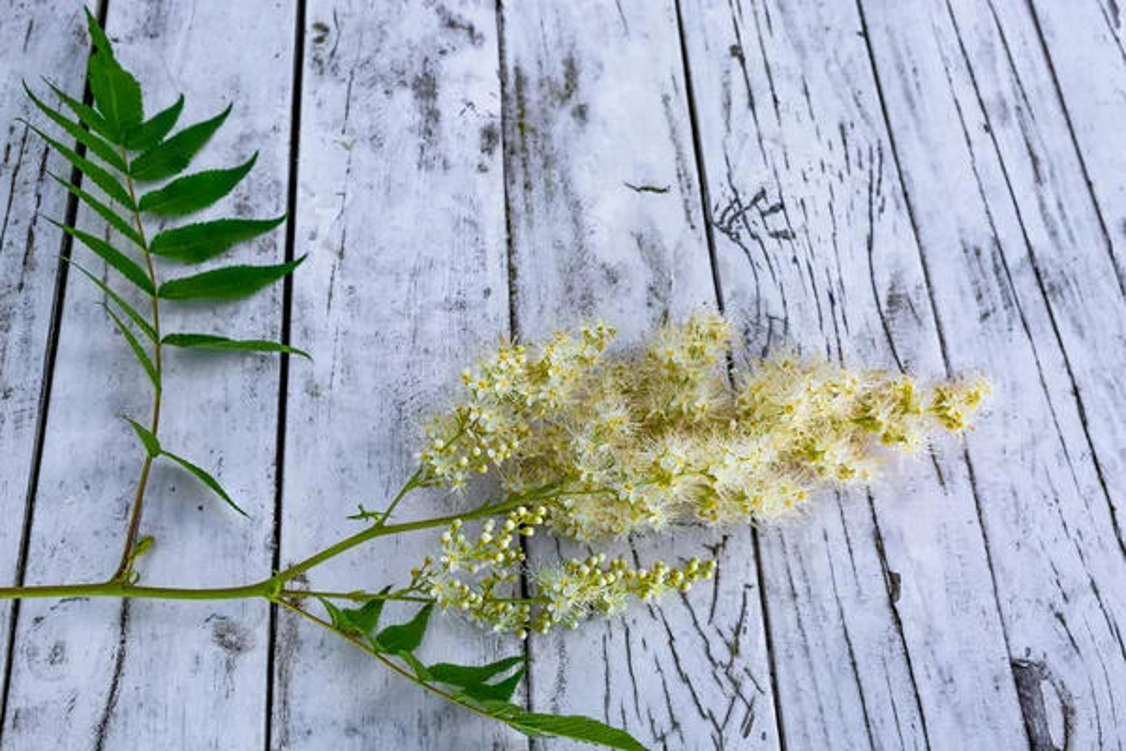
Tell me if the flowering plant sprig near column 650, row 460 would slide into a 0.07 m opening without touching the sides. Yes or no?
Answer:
no
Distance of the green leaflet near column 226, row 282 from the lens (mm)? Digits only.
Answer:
670
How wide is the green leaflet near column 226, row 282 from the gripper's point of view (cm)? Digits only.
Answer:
1.1
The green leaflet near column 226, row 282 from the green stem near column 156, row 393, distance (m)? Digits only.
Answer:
0.057
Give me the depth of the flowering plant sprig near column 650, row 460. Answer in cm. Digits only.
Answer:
60.7
